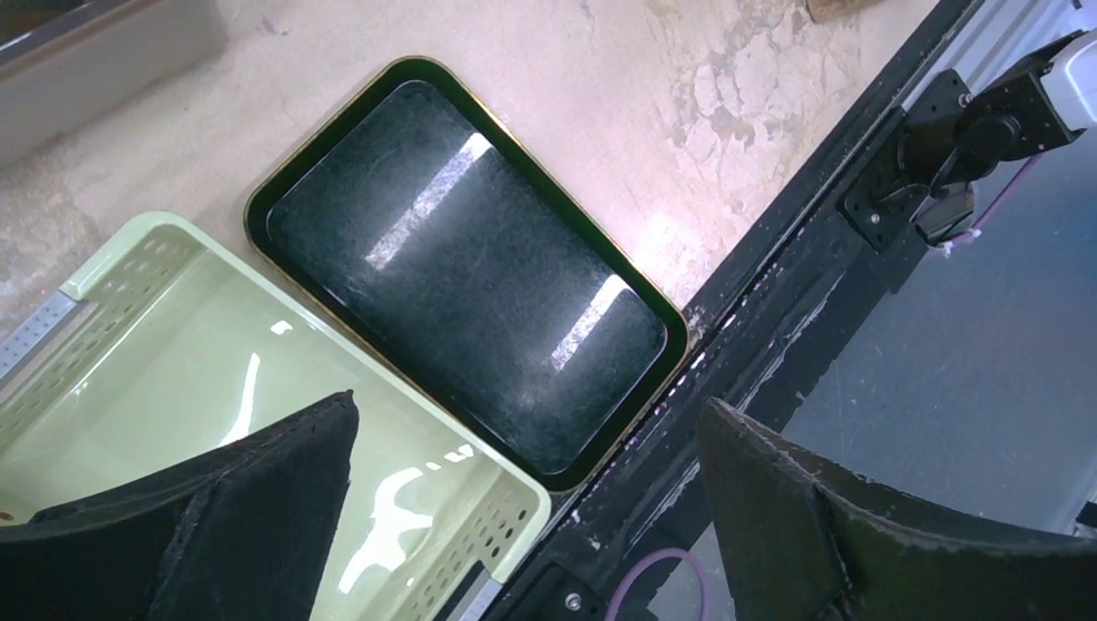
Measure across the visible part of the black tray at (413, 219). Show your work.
True size: about 31.9 cm
Edges: (319, 132), (642, 408)
Size in pixels = sqrt((642 - 319)^2 + (408 - 132)^2) = 425 px
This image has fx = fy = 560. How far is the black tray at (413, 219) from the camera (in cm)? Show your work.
Distance from the camera = focal length * true size / size in pixels = 560 * 31.9 / 425 = 42.0 cm
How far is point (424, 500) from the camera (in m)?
0.420
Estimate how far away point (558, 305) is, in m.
0.446
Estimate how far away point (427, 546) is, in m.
0.420
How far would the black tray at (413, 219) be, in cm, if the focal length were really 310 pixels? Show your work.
Distance from the camera = focal length * true size / size in pixels = 310 * 31.9 / 425 = 23.3 cm
